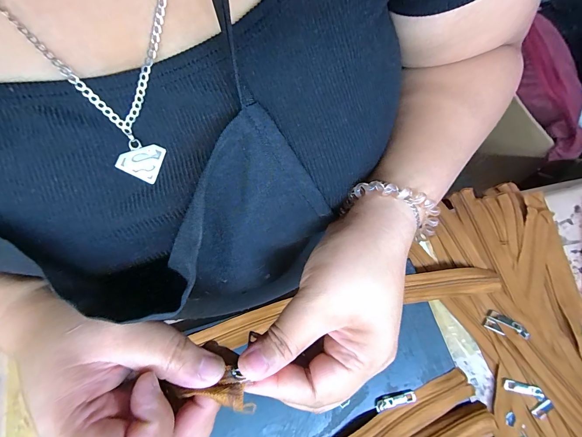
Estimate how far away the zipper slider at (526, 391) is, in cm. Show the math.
Edge pixels: (505, 378), (544, 415)
True span ≈ 5.7 cm
Span in the image = √((544 - 505)² + (415 - 378)²) = 54 px
Focal length ≈ 300 px
Distance from the camera = focal length × true span / span in the image = 300 × 5.7 / 54 = 31.7 cm
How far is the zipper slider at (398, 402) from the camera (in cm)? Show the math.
Edge pixels: (375, 406), (415, 394)
True span ≈ 4.3 cm
Span in the image = √((415 - 375)² + (406 - 394)²) = 42 px
Distance from the camera = focal length × true span / span in the image = 300 × 4.3 / 42 = 30.7 cm
